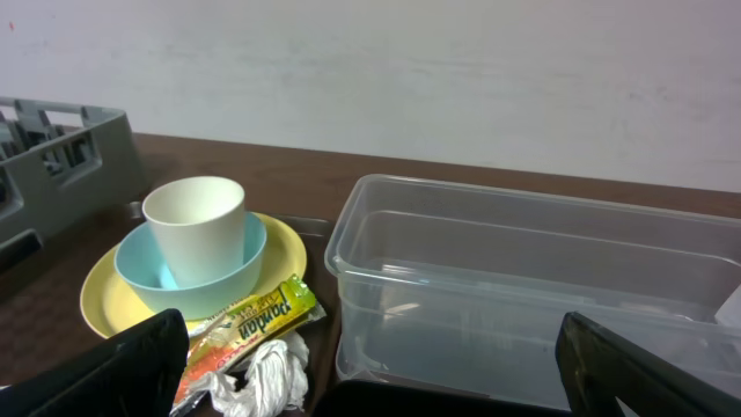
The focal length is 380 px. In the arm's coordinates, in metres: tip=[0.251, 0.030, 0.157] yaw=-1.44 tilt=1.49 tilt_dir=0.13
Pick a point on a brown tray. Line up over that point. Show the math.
Brown tray: pixel (48, 335)
Where the gripper would land: below the picture
Error right in the picture: about -0.246 m
Error up in the picture: about 0.134 m
Picture right, in the arm's axes = (cos(yaw), sin(yaw)) = (cos(-1.44), sin(-1.44)) = (0.130, -0.991)
Picture up, in the arm's axes = (-sin(yaw), cos(yaw)) = (0.991, 0.130)
Move = error right * picture right + error up * picture up = -0.246 * (0.130, -0.991) + 0.134 * (0.991, 0.130) = (0.101, 0.261) m
Goal = tip + move = (0.251, 0.030) + (0.101, 0.261) = (0.352, 0.291) m
Distance to move = sqrt(0.101^2 + 0.261^2) = 0.280 m
Lined up already (within 0.02 m)? 0.280 >= 0.02, so no
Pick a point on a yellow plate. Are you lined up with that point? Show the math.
Yellow plate: pixel (111, 306)
Where the gripper would land: below the picture
Error right in the picture: about -0.209 m
Error up in the picture: about 0.159 m
Picture right, in the arm's axes = (cos(yaw), sin(yaw)) = (cos(-1.44), sin(-1.44)) = (0.130, -0.991)
Picture up, in the arm's axes = (-sin(yaw), cos(yaw)) = (0.991, 0.130)
Move = error right * picture right + error up * picture up = -0.209 * (0.130, -0.991) + 0.159 * (0.991, 0.130) = (0.130, 0.228) m
Goal = tip + move = (0.251, 0.030) + (0.130, 0.228) = (0.381, 0.258) m
Distance to move = sqrt(0.130^2 + 0.228^2) = 0.262 m
Lined up (within 0.02 m)? 0.262 >= 0.02, so no
